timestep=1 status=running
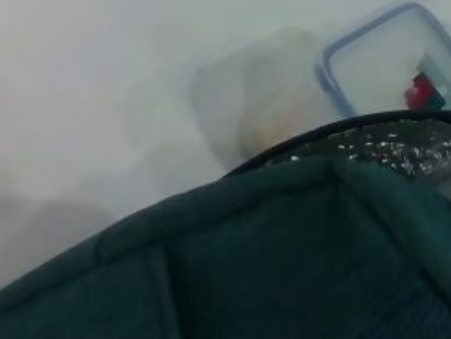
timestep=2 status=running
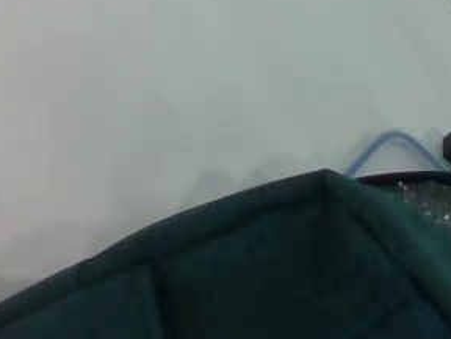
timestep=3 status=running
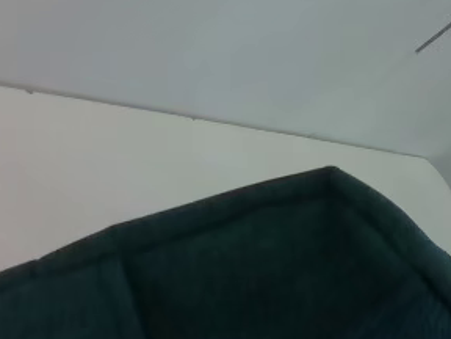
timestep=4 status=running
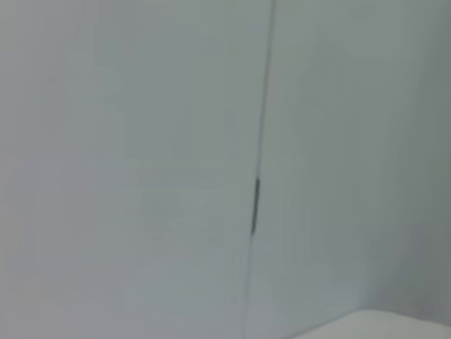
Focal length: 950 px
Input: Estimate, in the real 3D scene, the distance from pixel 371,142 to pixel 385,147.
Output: approx 3.2 centimetres
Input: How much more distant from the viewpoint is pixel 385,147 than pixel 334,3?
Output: It's 12.1 centimetres deeper.
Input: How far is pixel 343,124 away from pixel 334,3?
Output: About 10.6 centimetres.
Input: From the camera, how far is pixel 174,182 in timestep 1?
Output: 40.9 centimetres from the camera.
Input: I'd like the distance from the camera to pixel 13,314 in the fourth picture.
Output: Somewhere near 53.0 centimetres.
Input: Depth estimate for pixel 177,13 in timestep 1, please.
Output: Depth: 46.0 centimetres.
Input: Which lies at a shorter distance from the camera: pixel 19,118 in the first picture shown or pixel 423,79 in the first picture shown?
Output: It's pixel 19,118 in the first picture shown.
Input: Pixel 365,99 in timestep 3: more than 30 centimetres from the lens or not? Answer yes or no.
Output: Yes
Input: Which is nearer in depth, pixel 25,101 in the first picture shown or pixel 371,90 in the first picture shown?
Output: That's pixel 25,101 in the first picture shown.
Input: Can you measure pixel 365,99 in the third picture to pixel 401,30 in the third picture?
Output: About 8.1 centimetres.
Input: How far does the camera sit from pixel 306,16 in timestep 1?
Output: It's 53.0 centimetres away.
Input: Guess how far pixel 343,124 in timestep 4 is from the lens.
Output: Depth: 80.4 centimetres.
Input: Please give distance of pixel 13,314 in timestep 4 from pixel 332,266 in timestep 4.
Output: Around 36.3 centimetres, point to point.
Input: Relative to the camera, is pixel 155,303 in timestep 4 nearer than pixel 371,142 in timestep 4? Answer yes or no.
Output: Yes
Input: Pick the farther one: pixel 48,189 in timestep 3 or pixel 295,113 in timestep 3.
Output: pixel 295,113 in timestep 3
